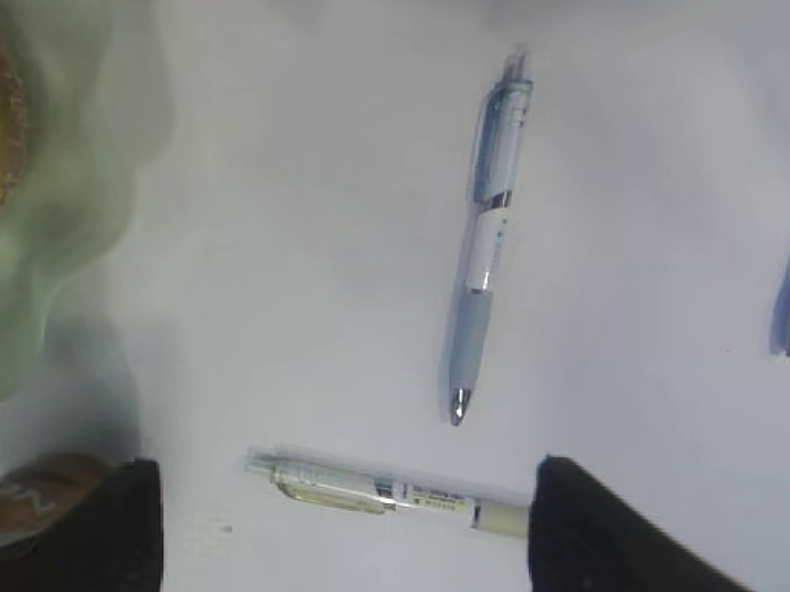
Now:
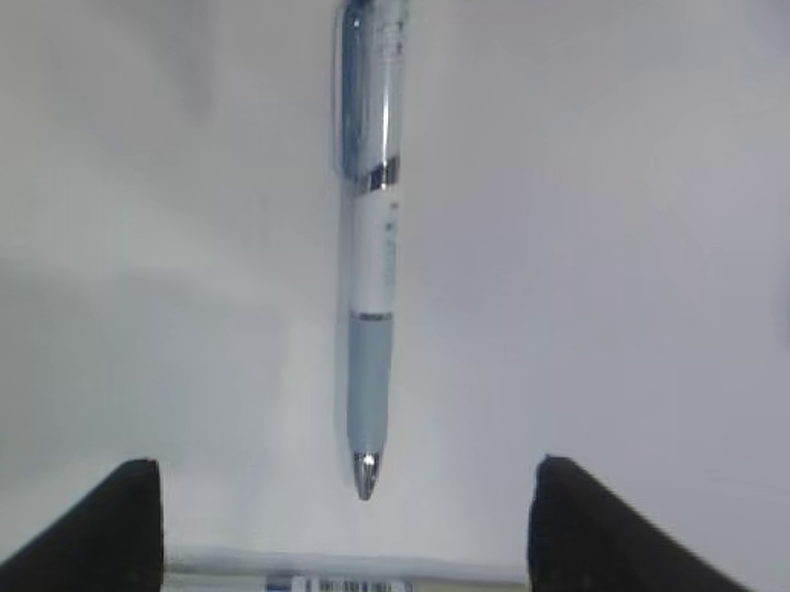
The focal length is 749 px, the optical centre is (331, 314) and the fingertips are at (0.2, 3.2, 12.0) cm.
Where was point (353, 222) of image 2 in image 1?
[475, 229]
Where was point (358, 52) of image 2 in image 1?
[494, 126]
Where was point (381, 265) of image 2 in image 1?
[491, 258]
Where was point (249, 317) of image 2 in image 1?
[392, 286]
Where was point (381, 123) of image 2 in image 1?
[503, 168]
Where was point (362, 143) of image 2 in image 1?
[489, 180]
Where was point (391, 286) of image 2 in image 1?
[495, 273]
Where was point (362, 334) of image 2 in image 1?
[470, 303]
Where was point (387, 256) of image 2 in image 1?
[495, 253]
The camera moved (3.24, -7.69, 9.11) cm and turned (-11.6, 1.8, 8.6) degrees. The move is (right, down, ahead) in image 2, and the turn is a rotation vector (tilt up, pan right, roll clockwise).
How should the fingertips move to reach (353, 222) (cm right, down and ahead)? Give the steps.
In image 1: (475, 229)
Lens distortion: small
Without the rotation = (475, 229) rotated by (11.6, -1.8, -8.6) degrees = (430, 51)
Disparity in y = 51 - 222 = -171 px
Pixels from centre = 51 - 314 = -263 px
Depth = (focal length * move down - pixels from centre * move ahead) / disparity = (749 * (-7.69) - (-263) * 9.11) / (-171) = (-5759.81 - (-2395.93)) / (-171) = -3363.88 / (-171) = 19.7 cm
Right of the camera = (x - centre x) * depth / focal length = (353 - 331) * 19.7 / 749 = 0.6 cm
Down from the camera = (y - centre y) * depth / focal length = (222 - 314) * 19.7 / 749 = -2.4 cm
From the fingertips = (right, down, depth) - fingertips = (0.6, -2.4, 19.7) - (0.2, 3.2, 12.0) = (0.4, -5.6, 7.7) cm
Between the fingers? no
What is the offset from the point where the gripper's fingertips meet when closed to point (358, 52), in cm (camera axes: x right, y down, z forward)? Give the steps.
In image 1: (494, 126)
Lens distortion: small
Without the rotation = (494, 126) rotated by (11.6, -1.8, -8.6) degrees = (437, -67)
Disparity in y = -67 - 52 = -119 px
Pixels from centre = -67 - 314 = -381 px
Depth = (focal length * move down - pixels from centre * move ahead) / disparity = (749 * (-7.69) - (-381) * 9.11) / (-119) = (-5759.81 - (-3470.91)) / (-119) = -2288.9 / (-119) = 19.2 cm
Right of the camera = (x - centre x) * depth / focal length = (358 - 331) * 19.2 / 749 = 0.7 cm
Down from the camera = (y - centre y) * depth / focal length = (52 - 314) * 19.2 / 749 = -6.7 cm
From the fingertips = (right, down, depth) - fingertips = (0.7, -6.7, 19.2) - (0.2, 3.2, 12.0) = (0.5, -9.9, 7.2) cm
Between the fingers? no
